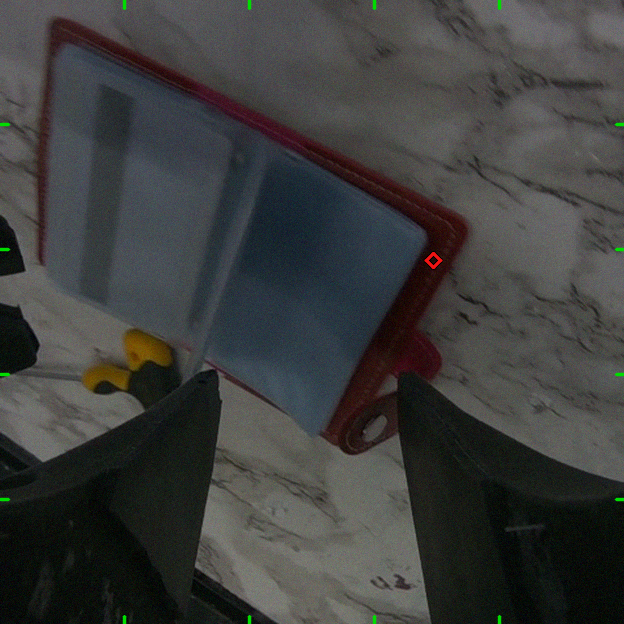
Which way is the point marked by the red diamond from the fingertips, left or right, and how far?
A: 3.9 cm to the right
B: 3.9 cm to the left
A
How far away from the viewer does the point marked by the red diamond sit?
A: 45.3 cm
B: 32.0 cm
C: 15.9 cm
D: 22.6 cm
C
